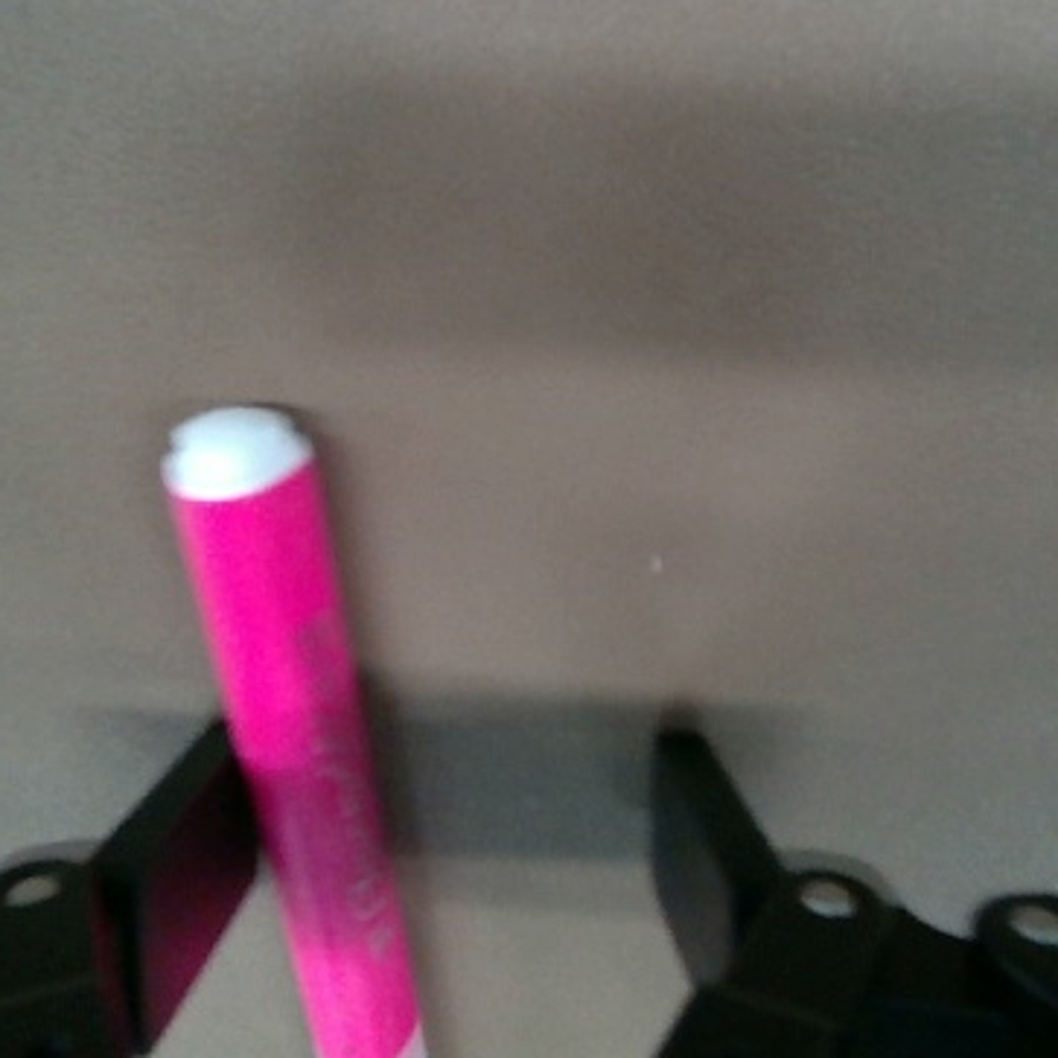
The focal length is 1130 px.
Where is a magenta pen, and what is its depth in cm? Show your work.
Position in the image: (237, 467)
Endpoints: (239, 757), (363, 724)
Size in the image = sqrt((363 - 239)^2 + (757 - 724)^2) = 128 px
Real size: about 1.5 cm
Distance = focal length * real size / size in the image = 1130 * 1.5 / 128 = 13.2 cm
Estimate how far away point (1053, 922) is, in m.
0.105
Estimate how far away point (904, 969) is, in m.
0.107
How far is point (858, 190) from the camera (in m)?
0.117
